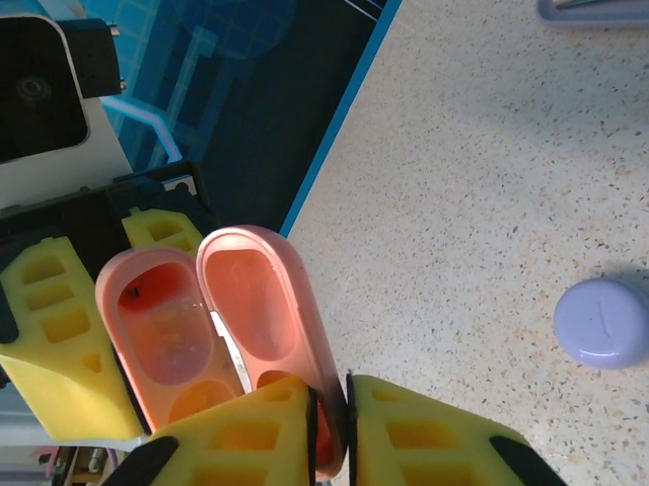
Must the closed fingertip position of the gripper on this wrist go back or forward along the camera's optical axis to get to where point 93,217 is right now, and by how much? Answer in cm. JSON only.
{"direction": "forward", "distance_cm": 4.9}

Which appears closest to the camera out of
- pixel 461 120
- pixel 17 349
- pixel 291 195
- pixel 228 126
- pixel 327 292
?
pixel 17 349

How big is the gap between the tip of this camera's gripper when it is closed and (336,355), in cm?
36.4

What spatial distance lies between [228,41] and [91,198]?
541mm

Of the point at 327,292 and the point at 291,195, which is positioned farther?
the point at 291,195

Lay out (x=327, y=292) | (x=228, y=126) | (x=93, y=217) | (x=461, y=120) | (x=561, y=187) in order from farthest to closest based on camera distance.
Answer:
(x=228, y=126) > (x=327, y=292) > (x=461, y=120) > (x=561, y=187) > (x=93, y=217)

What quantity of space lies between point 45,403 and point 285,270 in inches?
3.06

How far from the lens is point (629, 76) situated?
25.1cm

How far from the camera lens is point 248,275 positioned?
0.09m

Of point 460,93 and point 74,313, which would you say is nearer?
point 74,313

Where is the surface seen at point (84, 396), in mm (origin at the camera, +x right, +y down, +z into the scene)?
(-57, 36, 94)

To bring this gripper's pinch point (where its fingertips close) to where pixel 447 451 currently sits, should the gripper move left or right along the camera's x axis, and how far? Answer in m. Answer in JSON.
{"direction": "right", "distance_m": 0.017}

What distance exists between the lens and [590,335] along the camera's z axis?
0.681 feet

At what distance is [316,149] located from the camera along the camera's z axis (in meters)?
0.71

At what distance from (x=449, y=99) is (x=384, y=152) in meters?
0.10

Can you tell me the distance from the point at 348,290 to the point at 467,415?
0.40 metres

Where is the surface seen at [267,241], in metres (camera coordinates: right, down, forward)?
(-0.011, -0.001, 0.075)

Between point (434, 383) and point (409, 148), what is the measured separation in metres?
0.25

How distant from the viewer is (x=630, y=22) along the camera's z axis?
25.7cm

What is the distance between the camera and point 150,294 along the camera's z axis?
0.328 feet

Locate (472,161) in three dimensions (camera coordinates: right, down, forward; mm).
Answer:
(130, -76, 351)

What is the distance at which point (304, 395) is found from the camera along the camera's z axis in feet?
0.25

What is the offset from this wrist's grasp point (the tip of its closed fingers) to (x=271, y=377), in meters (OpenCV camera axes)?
(-0.014, -0.005, -0.003)

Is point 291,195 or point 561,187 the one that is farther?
point 291,195

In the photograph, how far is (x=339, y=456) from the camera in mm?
80

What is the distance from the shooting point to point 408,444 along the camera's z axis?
69 mm

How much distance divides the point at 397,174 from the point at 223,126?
0.34m
